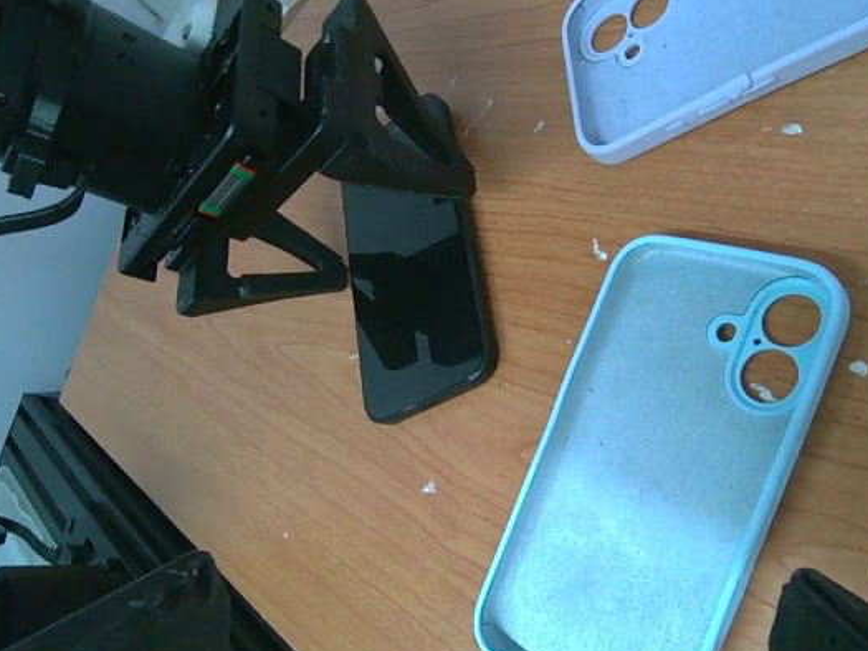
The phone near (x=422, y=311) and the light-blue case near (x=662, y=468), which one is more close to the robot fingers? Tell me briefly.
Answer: The nearer one: the light-blue case.
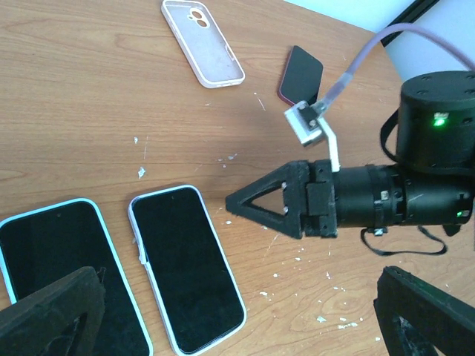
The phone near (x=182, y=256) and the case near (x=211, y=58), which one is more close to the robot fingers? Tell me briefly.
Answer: The nearer one: the phone.
